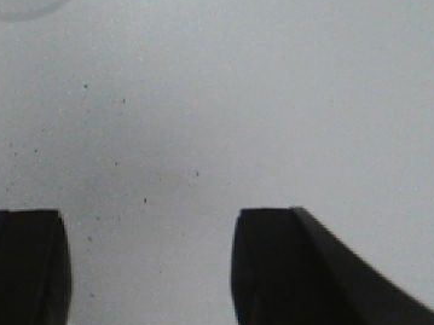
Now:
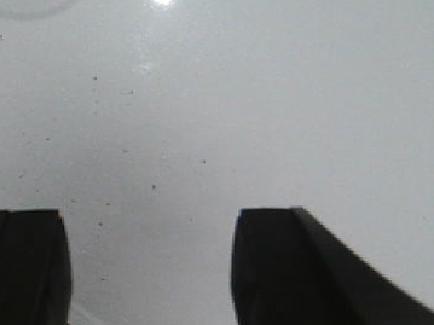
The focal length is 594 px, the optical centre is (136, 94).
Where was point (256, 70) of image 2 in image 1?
[253, 77]
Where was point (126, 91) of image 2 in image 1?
[117, 98]
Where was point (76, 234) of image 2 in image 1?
hidden
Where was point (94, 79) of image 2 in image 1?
[85, 85]
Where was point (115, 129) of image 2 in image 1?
[105, 139]
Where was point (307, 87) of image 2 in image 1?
[305, 96]
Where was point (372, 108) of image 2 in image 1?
[371, 118]
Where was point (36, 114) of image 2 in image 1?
[24, 122]
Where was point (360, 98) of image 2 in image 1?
[359, 108]
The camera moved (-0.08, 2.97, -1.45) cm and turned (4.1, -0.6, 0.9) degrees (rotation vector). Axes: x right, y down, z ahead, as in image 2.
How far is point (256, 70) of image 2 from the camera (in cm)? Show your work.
Match in image 1: (253, 77)
Lens distortion: small
Corrected for the turn = (253, 77) rotated by (-4.1, 0.6, -0.9) degrees = (260, 118)
Disparity in y = 118 - 70 = 48 px
Pixels from centre = 118 - 94 = 24 px
Depth = (focal length * move down - pixels from centre * move ahead) / disparity = (594 * 2.97 - 24 * (-1.45)) / 48 = (1764.18 - (-34.8)) / 48 = 1798.98 / 48 = 37.5 cm
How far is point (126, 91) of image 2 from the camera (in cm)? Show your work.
Match in image 1: (117, 98)
Lens distortion: small
Corrected for the turn = (117, 98) rotated by (-4.1, 0.6, -0.9) degrees = (124, 141)
Disparity in y = 141 - 91 = 50 px
Pixels from centre = 141 - 94 = 47 px
Depth = (focal length * move down - pixels from centre * move ahead) / disparity = (594 * 2.97 - 47 * (-1.45)) / 50 = (1764.18 - (-68.15)) / 50 = 1832.33 / 50 = 36.6 cm
